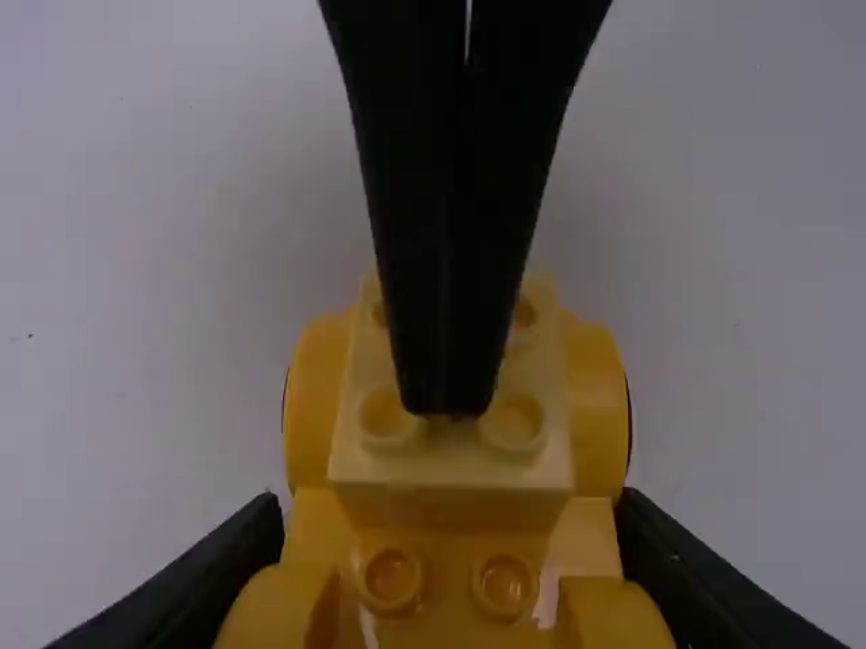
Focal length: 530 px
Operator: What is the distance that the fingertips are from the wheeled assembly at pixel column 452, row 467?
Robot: The gap is 3.3 centimetres.
